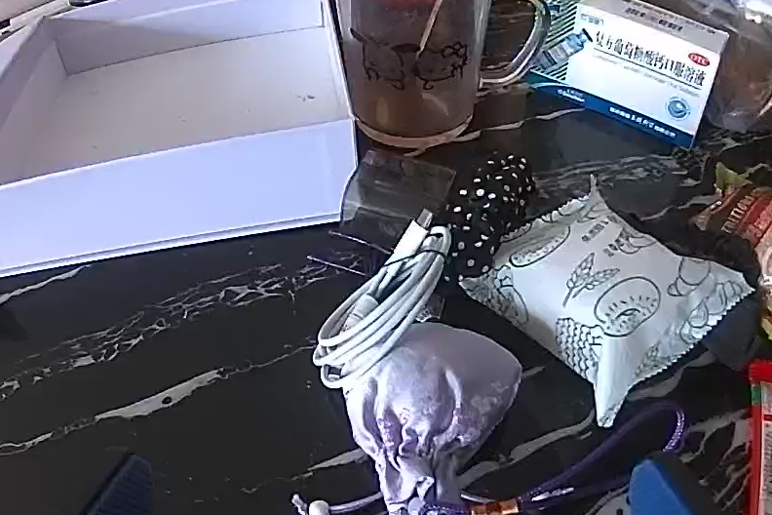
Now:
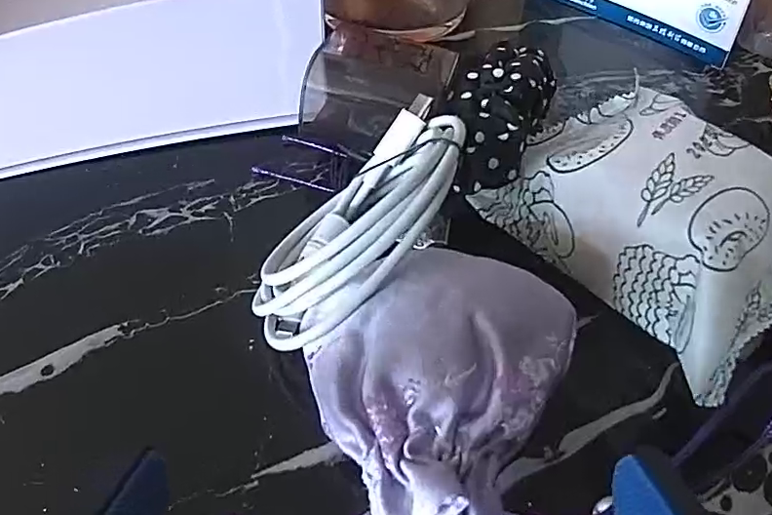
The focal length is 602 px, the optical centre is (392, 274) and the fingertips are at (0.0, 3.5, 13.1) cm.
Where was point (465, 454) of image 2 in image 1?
[435, 453]
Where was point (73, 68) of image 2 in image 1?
[174, 185]
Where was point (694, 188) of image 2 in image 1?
[603, 279]
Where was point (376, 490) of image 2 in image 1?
[383, 474]
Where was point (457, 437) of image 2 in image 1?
[431, 443]
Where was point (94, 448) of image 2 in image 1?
[202, 451]
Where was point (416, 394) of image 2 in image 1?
[408, 417]
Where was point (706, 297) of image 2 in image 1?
[606, 354]
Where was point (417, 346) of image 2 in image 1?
[410, 389]
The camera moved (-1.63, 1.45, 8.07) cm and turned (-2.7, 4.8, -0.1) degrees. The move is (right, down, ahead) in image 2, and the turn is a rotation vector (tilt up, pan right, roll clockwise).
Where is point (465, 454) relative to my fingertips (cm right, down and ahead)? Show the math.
In image 1: (435, 453)
Lens distortion: small
Corrected for the turn = (435, 453) rotated by (2.7, -4.8, 0.1) degrees = (384, 422)
Shift in x = 384 - 465 = -81 px
Pixels from centre = 384 - 392 = -8 px
Depth = (focal length * move right - pixels from centre * move ahead) / shift = (602 * (-1.63) - (-8) * 8.07) / (-81) = (-981.26 - (-64.56)) / (-81) = -916.7 / (-81) = 11.3 cm
Right of the camera = (x - centre x) * depth / focal length = (465 - 392) * 11.3 / 602 = 1.4 cm
Down from the camera = (y - centre y) * depth / focal length = (454 - 274) * 11.3 / 602 = 3.4 cm
From the fingertips = (right, down, depth) - fingertips = (1.4, 3.4, 11.3) - (0.0, 3.5, 13.1) = (1.4, -0.1, -1.8) cm
Between the fingers? yes
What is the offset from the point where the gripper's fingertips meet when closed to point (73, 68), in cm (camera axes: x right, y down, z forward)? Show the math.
In image 1: (174, 185)
Lens distortion: too large to triangulate
Depth: about 17.4 cm
Right of the camera: about -10.8 cm
Down from the camera: about -7.0 cm
From the fingertips = (right, down, depth) - fingertips = (-10.8, -7.0, 17.4) - (0.0, 3.5, 13.1) = (-10.8, -10.5, 4.3) cm
Between the fingers? no
